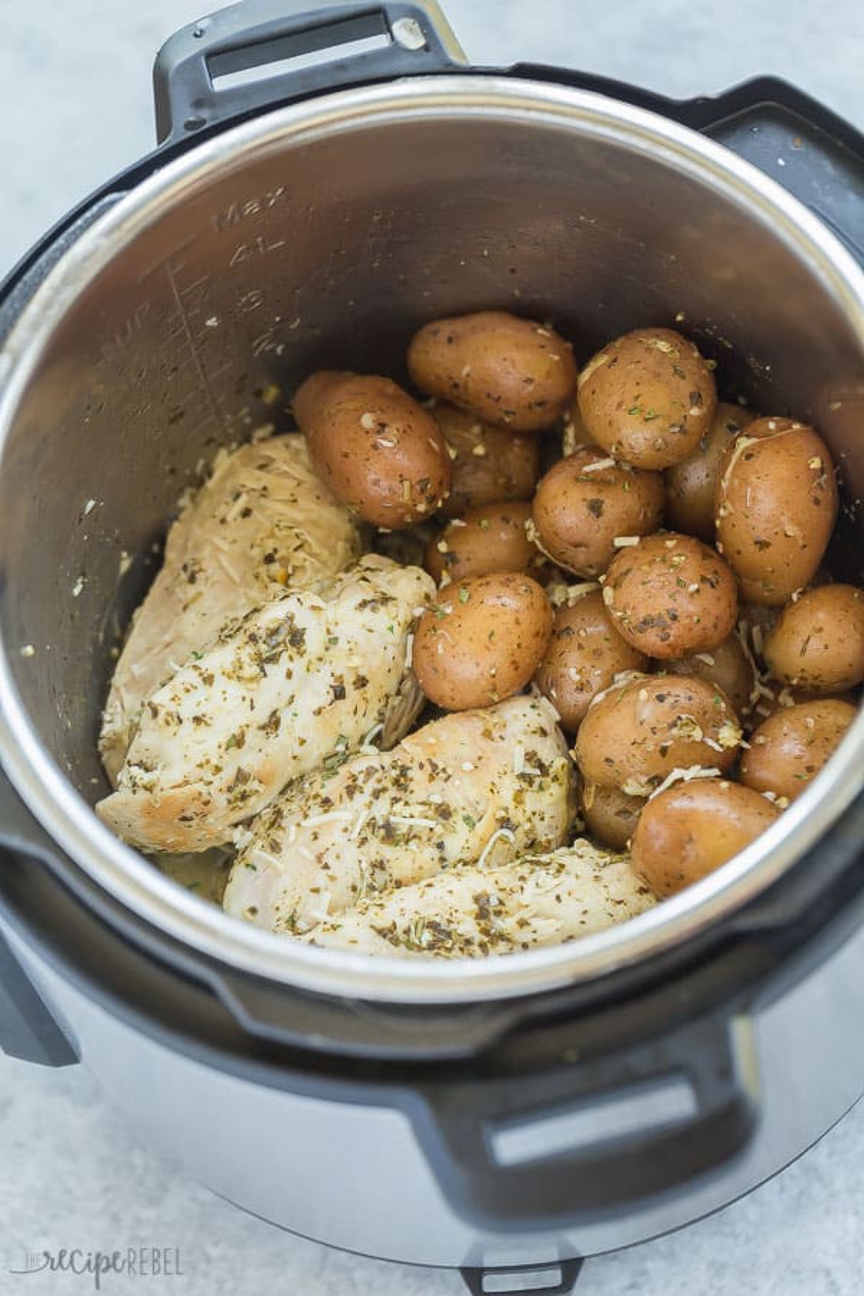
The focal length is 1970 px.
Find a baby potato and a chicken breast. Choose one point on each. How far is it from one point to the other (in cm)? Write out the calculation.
Baby potato: pixel (775, 509), depth ≈ 56.8 cm
Chicken breast: pixel (408, 815), depth ≈ 56.7 cm
Gap in the image plane ≈ 13.8 cm
Depth gap = 56.8 - 56.7 = 0.1 cm
Distance = √(gap in the image plane² + depth gap²) = √(13.8² + 0.1²) = 13.8 cm
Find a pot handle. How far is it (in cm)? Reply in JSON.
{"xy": [592, 1128], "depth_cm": 45.8}
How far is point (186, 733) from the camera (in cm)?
57.0
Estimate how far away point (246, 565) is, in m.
0.625
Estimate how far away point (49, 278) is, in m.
0.527
